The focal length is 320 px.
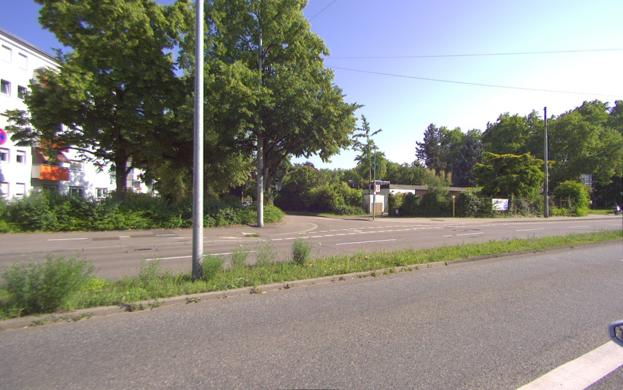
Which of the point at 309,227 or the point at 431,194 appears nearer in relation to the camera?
the point at 309,227

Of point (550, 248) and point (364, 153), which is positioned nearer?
point (550, 248)

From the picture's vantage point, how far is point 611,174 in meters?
74.8

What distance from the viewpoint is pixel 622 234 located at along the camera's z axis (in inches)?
512

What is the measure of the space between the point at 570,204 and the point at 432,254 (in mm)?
39387

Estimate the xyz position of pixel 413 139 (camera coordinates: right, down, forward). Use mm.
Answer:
(23176, -12798, 74162)

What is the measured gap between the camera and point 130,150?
20.5 meters

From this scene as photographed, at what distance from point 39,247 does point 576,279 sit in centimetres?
1396

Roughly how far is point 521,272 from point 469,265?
1.00 meters

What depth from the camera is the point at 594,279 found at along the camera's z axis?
242 inches

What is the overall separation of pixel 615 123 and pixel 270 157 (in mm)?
84942

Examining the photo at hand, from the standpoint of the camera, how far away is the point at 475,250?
8375mm

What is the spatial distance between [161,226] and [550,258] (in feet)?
51.1

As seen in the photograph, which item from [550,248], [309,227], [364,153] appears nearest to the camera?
[550,248]

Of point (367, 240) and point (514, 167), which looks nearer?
point (367, 240)

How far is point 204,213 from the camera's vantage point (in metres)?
16.7

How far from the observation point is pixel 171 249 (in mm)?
10161

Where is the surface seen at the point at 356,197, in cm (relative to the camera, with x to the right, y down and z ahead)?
(502, 3, 3752)

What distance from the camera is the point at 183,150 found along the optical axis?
2261 cm

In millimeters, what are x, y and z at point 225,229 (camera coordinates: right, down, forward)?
(-4427, 1527, 15935)

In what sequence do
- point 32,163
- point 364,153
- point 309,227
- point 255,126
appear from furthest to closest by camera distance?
point 364,153
point 32,163
point 309,227
point 255,126

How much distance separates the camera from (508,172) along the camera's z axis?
32.4 meters

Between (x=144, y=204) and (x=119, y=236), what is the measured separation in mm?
3867
